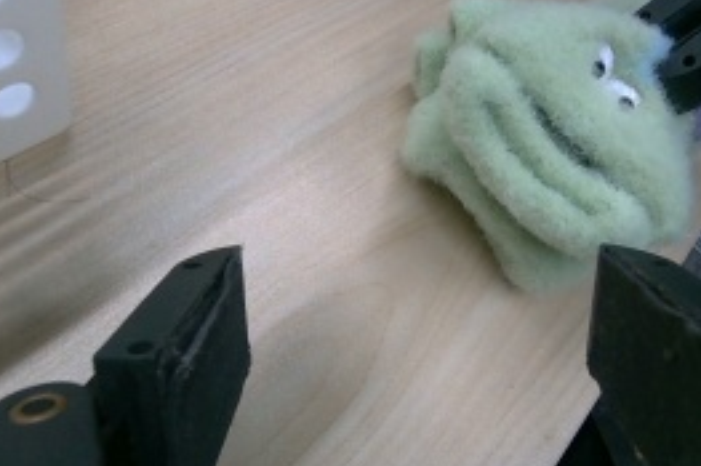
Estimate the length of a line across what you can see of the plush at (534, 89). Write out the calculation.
True size ≈ 8.8 cm
Edges: (453, 2), (672, 238)
Apparent size = √((672 − 453)² + (238 − 2)²) = 322 px
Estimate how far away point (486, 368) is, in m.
0.154
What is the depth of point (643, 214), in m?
0.142
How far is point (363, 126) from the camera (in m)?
0.177
